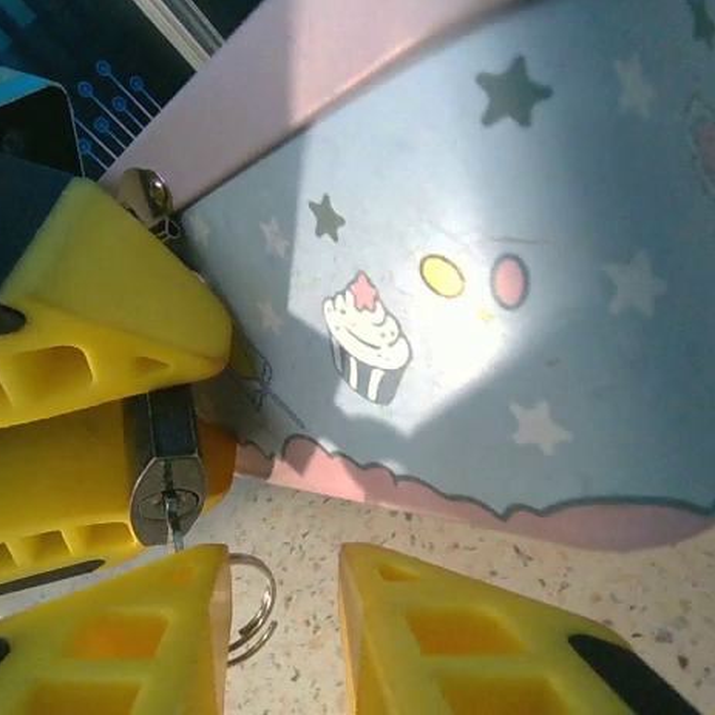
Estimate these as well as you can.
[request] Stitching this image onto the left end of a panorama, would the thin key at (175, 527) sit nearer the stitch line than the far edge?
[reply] no
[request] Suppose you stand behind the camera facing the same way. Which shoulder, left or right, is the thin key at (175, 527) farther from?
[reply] right
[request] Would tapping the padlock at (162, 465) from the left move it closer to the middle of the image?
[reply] yes
